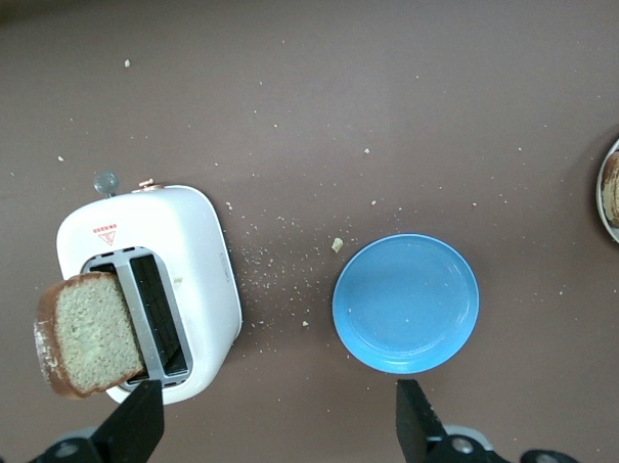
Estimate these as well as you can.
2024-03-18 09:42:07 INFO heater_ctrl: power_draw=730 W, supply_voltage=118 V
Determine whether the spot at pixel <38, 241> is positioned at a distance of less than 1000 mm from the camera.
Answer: yes
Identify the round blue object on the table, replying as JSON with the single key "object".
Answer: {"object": "plate"}
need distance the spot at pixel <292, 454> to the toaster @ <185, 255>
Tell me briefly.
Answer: It comes to 391 mm.
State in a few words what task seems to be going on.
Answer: Handling bread at a toaster
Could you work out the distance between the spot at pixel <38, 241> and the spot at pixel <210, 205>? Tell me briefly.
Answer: Around 254 mm, point to point.
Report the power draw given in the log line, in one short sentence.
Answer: The logged power draw is 730 W.
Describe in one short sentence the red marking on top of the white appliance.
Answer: It is a small red triangle warning symbol with a line of red text above it.
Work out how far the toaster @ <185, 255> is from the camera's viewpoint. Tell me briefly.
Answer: It's about 391 mm away.
